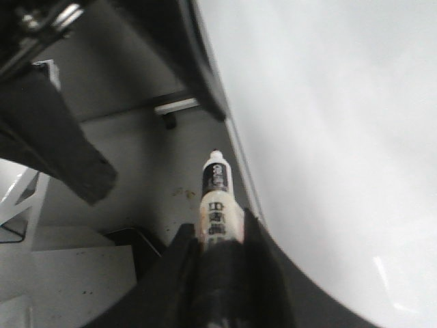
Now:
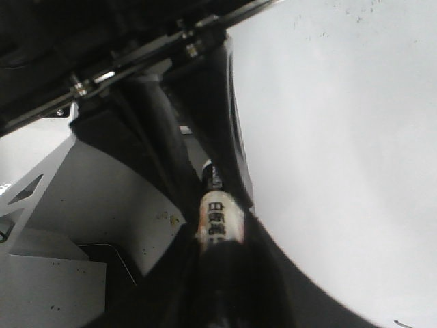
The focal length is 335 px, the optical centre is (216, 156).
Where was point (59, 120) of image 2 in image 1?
hidden
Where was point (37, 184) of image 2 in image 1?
[37, 182]
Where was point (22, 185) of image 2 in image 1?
[24, 184]
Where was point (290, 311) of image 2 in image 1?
on the gripper
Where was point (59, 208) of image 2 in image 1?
[79, 202]
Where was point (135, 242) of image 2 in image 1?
[156, 221]
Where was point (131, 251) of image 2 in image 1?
[154, 230]
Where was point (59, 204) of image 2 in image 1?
[78, 199]
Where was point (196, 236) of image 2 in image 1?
on the gripper
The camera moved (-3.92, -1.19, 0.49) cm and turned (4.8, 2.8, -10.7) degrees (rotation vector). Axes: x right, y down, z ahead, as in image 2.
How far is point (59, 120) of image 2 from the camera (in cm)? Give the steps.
In image 1: hidden, so can't triangulate
Depth: about 41.9 cm
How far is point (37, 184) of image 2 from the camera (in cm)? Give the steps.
In image 1: (37, 182)
Lens distortion: small
Without the rotation = (37, 182) rotated by (-4.8, -2.8, 10.7) degrees = (10, 175)
Parallax in x = 10 - 37 = -27 px
Pixels from centre = 10 - 216 = -206 px
Depth = (focal length * move right - pixels from centre * move ahead) / parallax = (335 * (-3.92) - (-206) * 0.49) / (-27) = (-1313.2 - (-100.94)) / (-27) = -1212.26 / (-27) = 44.9 cm
